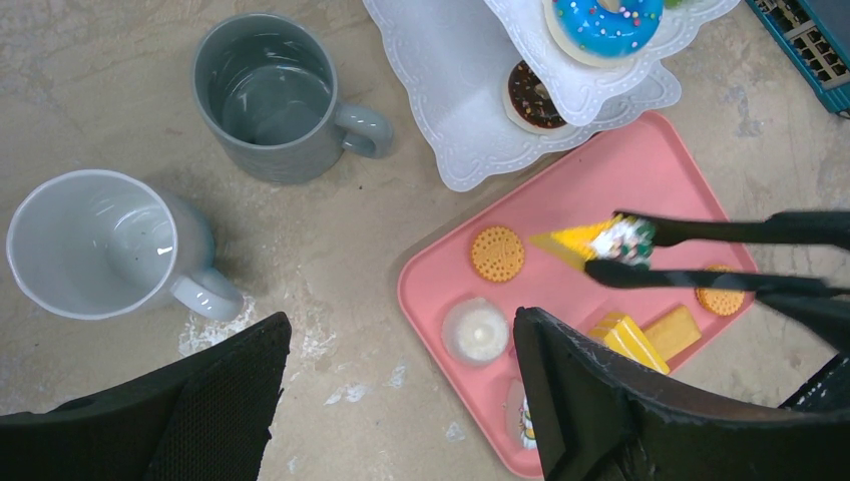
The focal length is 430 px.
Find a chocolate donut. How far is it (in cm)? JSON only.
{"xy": [529, 99], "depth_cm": 35.7}
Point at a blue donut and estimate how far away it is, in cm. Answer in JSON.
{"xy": [609, 34], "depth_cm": 23.4}
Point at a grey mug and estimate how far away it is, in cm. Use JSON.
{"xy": [285, 127], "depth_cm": 34.9}
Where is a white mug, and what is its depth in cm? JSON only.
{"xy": [110, 248], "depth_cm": 31.6}
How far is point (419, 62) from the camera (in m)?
0.367
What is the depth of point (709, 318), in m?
0.410
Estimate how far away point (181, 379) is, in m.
0.086
